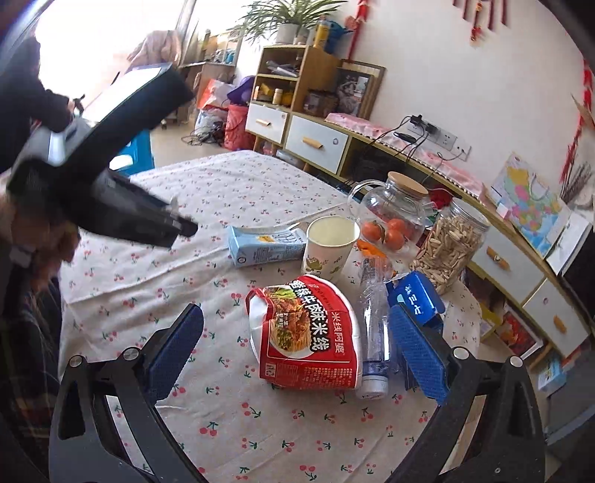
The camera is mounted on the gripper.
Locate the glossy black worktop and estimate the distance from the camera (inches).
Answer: glossy black worktop not found
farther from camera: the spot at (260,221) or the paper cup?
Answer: spot at (260,221)
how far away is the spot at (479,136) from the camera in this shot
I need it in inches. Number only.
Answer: 28.5
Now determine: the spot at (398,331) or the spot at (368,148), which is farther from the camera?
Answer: spot at (368,148)
